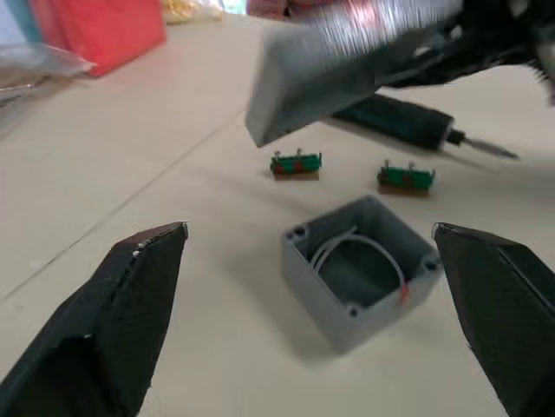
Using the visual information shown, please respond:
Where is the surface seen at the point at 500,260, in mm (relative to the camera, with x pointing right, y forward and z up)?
(47, 71, -11)

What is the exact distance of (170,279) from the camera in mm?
85

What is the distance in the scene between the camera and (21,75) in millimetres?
451

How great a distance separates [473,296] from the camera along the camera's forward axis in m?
0.081

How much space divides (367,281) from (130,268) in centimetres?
19.0

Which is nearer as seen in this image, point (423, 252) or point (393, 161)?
point (423, 252)

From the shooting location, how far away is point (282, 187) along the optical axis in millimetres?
316

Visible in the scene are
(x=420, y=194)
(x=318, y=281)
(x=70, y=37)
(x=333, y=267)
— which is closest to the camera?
(x=318, y=281)

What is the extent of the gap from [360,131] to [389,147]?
4.1cm

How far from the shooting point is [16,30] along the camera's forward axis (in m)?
0.426

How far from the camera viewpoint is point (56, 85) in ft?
1.514

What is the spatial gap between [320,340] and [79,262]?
187 millimetres

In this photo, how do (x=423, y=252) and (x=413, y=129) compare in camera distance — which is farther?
(x=413, y=129)

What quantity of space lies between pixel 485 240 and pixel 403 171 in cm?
23.9

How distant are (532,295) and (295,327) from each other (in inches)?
6.59

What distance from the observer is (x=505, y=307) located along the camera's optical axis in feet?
0.225

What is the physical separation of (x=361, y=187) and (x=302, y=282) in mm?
135

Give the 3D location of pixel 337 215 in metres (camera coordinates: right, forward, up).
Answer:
(0.041, 0.230, -0.006)

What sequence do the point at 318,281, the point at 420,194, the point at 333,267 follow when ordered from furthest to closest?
the point at 420,194, the point at 333,267, the point at 318,281

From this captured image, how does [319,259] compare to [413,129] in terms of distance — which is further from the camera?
[413,129]

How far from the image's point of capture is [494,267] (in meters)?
0.072

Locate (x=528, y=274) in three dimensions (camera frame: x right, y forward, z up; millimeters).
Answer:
(49, 65, -13)

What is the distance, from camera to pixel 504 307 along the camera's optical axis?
6.9 centimetres
